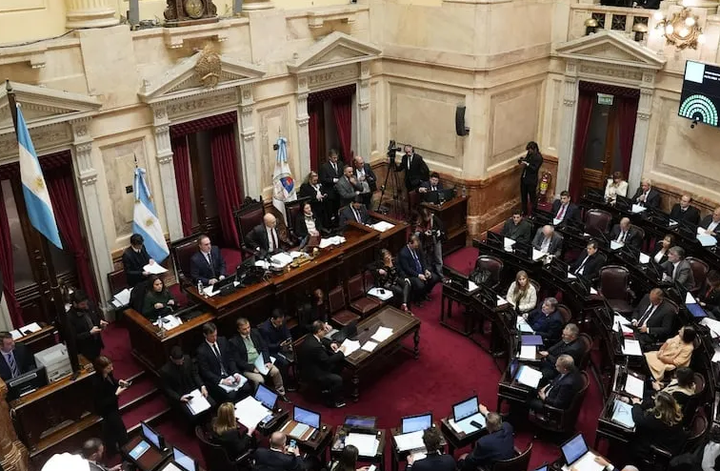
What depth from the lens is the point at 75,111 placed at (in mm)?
9330

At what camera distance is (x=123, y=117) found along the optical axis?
10.1m

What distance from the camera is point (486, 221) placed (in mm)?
13706

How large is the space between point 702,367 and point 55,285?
7519 mm

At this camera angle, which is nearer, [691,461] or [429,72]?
[691,461]

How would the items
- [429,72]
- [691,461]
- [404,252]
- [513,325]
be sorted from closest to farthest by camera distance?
[691,461], [513,325], [404,252], [429,72]

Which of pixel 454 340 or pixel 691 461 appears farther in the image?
pixel 454 340

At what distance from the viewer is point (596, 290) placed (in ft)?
32.9

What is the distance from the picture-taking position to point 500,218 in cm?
1415

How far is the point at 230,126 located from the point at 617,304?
7178 mm

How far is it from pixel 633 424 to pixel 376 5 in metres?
9.54

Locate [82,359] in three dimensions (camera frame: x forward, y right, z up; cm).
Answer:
(832, -342, -153)

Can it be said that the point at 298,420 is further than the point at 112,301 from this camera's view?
No

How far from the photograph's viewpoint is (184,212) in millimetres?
11458

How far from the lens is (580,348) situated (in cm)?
820

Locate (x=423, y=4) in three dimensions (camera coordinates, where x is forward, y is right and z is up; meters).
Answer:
(12.81, 1.26, 4.60)

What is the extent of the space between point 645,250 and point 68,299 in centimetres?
979

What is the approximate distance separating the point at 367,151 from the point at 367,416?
705cm

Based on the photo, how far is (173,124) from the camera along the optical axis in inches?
427

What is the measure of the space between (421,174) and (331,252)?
362cm

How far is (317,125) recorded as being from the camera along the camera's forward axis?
13354mm

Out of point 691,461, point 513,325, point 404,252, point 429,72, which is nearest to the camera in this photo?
point 691,461

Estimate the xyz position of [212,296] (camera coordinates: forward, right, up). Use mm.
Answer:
(9379, -2069, -862)
